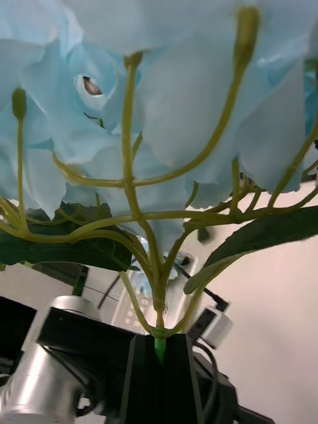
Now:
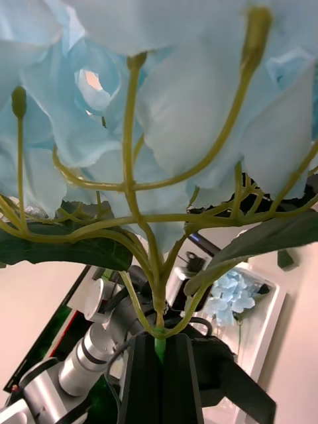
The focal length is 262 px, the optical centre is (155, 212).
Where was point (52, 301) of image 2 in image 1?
out of view
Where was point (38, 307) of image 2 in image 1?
out of view
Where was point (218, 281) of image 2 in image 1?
hidden
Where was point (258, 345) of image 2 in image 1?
[178, 310]
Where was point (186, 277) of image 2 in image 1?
hidden
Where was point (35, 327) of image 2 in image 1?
out of view
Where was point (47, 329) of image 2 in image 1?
out of view
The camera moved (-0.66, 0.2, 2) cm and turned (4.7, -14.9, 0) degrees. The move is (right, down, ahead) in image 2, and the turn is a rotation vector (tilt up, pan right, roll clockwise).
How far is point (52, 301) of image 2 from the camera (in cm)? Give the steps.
Match in image 1: out of view, so can't triangulate
Depth by eye ≈ 175.1 cm
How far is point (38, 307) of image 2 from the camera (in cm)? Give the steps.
Match in image 1: out of view, so can't triangulate
Depth by eye ≈ 169.2 cm
